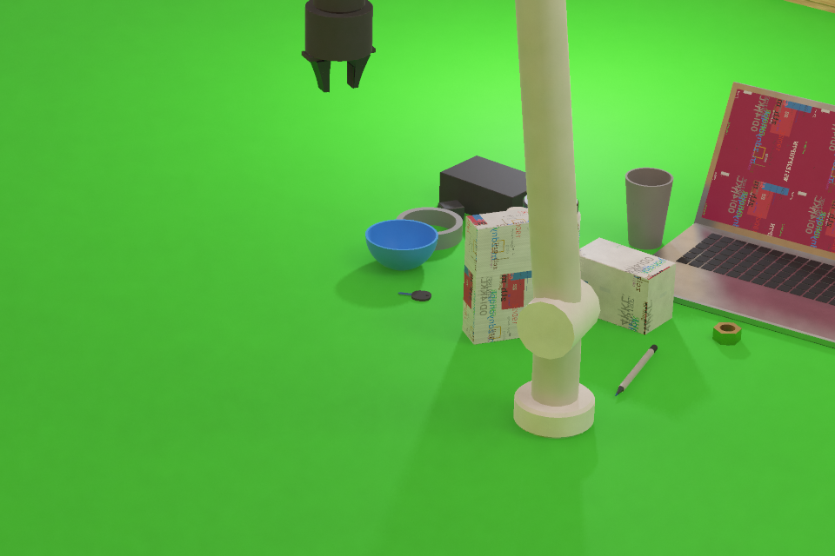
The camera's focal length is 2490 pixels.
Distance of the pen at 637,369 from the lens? Around 315 centimetres.
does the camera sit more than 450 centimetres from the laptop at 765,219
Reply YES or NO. NO.
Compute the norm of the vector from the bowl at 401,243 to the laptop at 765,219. Around 51 centimetres.
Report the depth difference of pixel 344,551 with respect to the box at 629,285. Around -47 centimetres.
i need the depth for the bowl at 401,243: Around 346 centimetres.
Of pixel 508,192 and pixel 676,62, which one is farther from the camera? Pixel 676,62.
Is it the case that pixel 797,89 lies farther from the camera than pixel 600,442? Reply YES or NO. YES.
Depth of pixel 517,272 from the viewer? Around 319 centimetres.
